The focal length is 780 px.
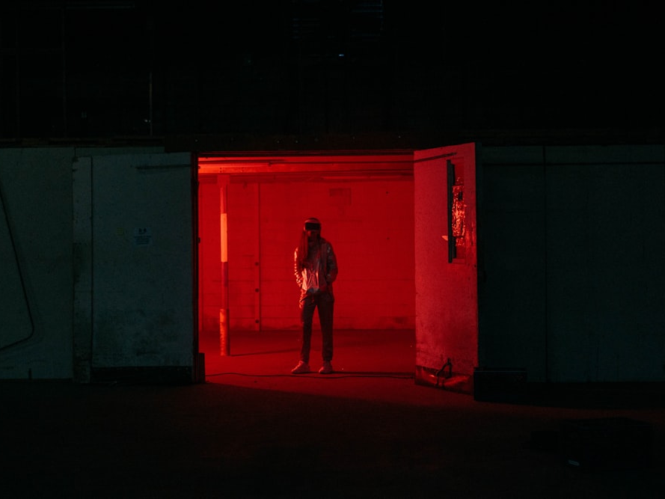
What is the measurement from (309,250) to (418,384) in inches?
86.3

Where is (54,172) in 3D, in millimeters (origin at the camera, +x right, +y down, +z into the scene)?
(-3349, -930, 9303)

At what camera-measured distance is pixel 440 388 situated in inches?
342

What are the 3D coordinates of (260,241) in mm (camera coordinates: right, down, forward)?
(-1331, -153, 14359)

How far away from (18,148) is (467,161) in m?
5.34

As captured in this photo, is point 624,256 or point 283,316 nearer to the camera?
point 624,256

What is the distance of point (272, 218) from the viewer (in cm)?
1439

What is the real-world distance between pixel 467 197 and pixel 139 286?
388cm

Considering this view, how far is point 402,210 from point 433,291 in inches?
223

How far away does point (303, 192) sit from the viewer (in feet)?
47.1

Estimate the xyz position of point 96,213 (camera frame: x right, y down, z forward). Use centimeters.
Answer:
(-276, -42, 902)

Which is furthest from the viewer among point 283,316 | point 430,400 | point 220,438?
point 283,316

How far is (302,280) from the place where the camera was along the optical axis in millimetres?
9908

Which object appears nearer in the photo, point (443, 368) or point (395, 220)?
point (443, 368)

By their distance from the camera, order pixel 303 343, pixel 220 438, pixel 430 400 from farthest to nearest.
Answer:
pixel 303 343 > pixel 430 400 > pixel 220 438

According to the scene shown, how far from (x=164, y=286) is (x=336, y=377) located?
92.5 inches

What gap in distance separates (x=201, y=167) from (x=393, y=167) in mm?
3124

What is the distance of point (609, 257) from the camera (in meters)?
9.12

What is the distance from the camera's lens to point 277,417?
7.28 metres

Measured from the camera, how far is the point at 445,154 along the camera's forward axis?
863cm

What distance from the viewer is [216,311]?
565 inches

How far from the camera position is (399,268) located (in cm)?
1436

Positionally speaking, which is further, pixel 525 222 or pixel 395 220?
pixel 395 220
